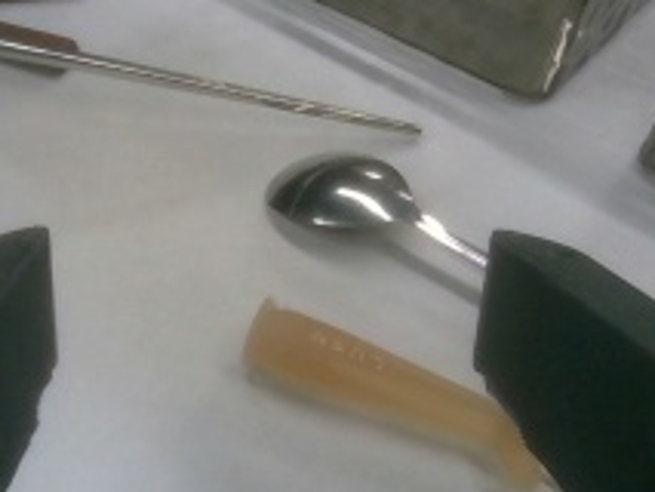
Q1. The metal spoon at [345, 195]: less than 370mm from camera? Return a boolean.
A1. True

Q2. Find the distance between the tan handle at [379, 376] and the camera.
A2. 179mm

Q3. is point [312, 69] more distant from the lens than point [398, 284]
Return a boolean.
A3. True

Q4. How far away does point [75, 435] sit from the point where this was shot?
A4. 178mm

Q5. Tell me the distance from the viewpoint to point [530, 56].
A5. 247mm

